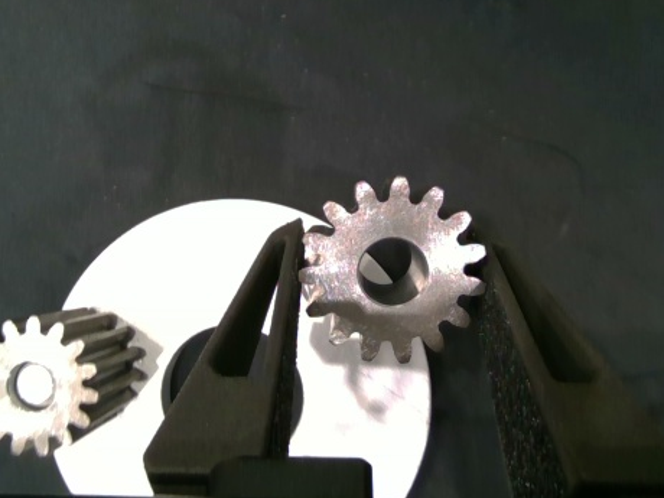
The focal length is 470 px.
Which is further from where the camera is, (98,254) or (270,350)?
(98,254)

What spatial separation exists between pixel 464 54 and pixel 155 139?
11.8 cm

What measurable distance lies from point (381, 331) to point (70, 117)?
14.9cm

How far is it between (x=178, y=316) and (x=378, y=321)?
8.9 cm

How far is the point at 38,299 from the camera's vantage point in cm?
17.9

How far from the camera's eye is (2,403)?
0.464ft

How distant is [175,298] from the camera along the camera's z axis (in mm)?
165

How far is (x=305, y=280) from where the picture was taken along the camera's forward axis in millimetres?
104

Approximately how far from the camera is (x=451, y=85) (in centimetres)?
16.8

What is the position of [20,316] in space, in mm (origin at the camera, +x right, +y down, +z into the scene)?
(-118, 26, 180)

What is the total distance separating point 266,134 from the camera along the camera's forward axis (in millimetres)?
173

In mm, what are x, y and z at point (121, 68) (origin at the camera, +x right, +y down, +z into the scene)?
(-79, -68, 177)

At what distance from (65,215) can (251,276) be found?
0.390ft

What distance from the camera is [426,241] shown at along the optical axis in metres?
0.103

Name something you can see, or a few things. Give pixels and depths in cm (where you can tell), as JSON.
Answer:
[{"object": "white round disc", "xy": [158, 267], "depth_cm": 16.5}, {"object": "smaller gear", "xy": [391, 272]}]

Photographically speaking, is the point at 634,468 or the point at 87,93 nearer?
the point at 634,468

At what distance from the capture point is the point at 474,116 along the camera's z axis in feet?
0.551
